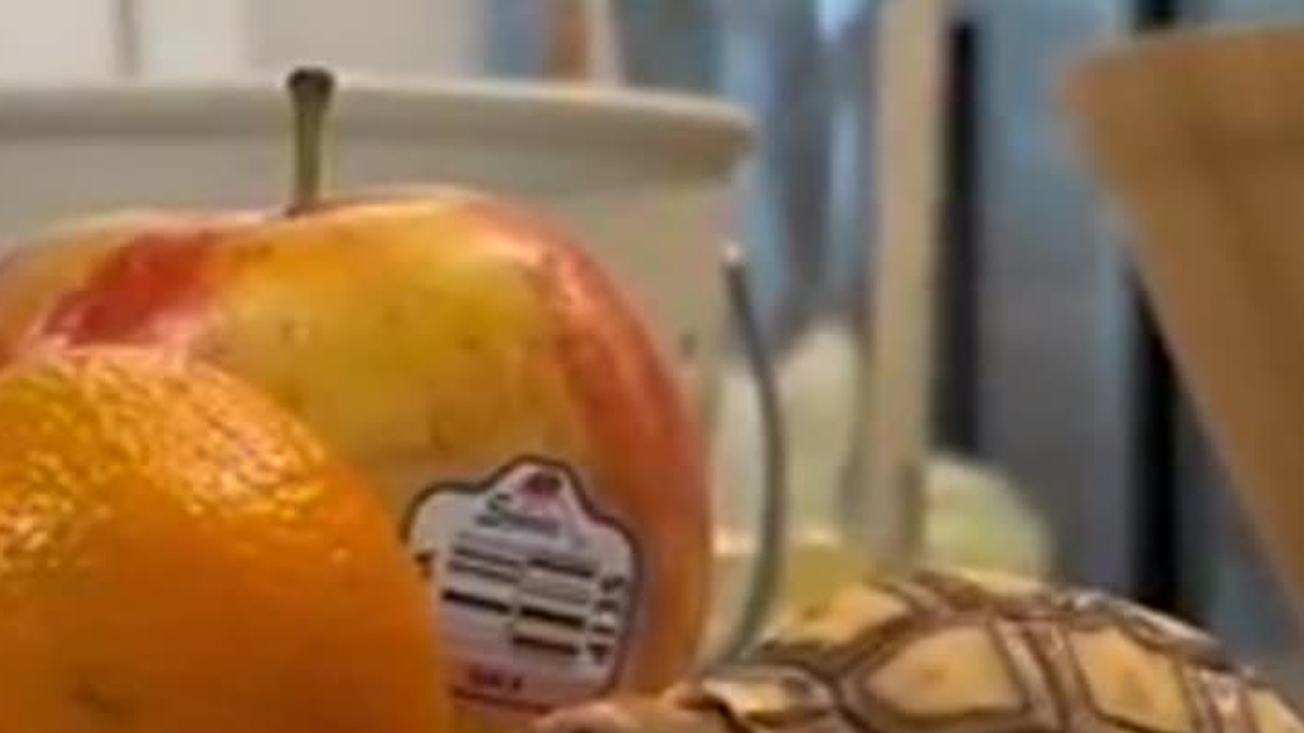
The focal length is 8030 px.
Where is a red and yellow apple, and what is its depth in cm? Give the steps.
Pixel: (441, 433)
Edge pixels: (231, 217), (601, 686)
Span in the image = √((601 - 231)² + (686 - 217)²) = 597 px
True span ≈ 5.4 cm
Depth = focal length × true span / span in the image = 8030 × 5.4 / 597 = 72.6 cm
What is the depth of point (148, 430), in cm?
64.6
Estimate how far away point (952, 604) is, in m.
0.659
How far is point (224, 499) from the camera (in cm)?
64.3
